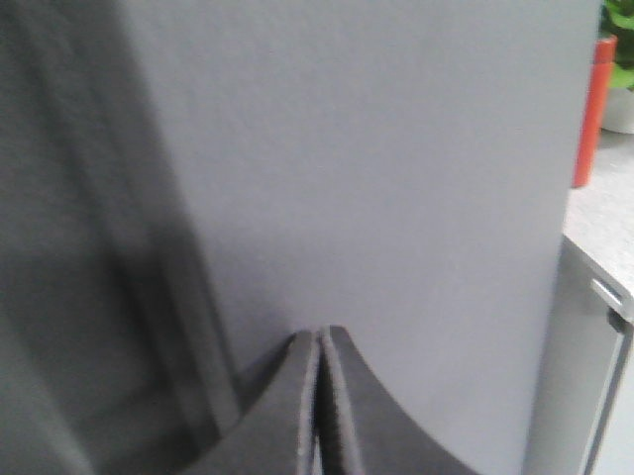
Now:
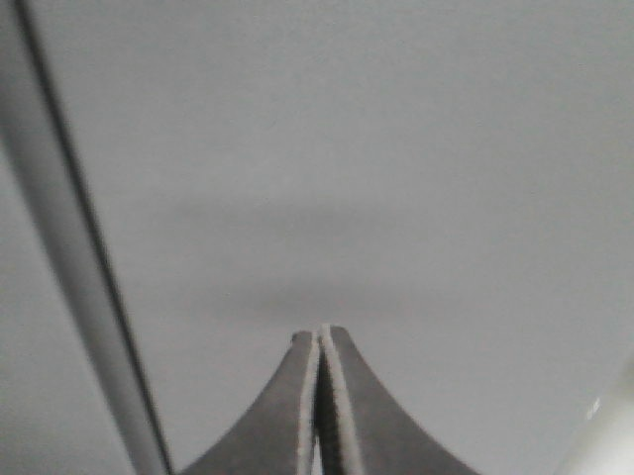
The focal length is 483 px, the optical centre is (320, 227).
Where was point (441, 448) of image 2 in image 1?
on the gripper
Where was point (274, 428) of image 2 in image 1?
on the gripper
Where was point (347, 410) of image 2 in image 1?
on the gripper
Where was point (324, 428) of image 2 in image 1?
on the gripper
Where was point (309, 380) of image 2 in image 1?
on the gripper
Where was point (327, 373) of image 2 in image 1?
on the gripper
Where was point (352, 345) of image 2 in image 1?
on the gripper
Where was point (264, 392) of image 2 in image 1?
on the gripper
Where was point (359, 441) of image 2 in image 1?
on the gripper
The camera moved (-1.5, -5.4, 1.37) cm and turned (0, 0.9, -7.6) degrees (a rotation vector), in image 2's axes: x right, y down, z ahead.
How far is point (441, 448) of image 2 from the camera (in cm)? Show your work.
Same point in image 1: it moves with the camera, so can't triangulate
Depth ≈ 6.8 cm
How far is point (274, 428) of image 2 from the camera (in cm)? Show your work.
Same point in image 1: it moves with the camera, so can't triangulate
Depth ≈ 7.3 cm
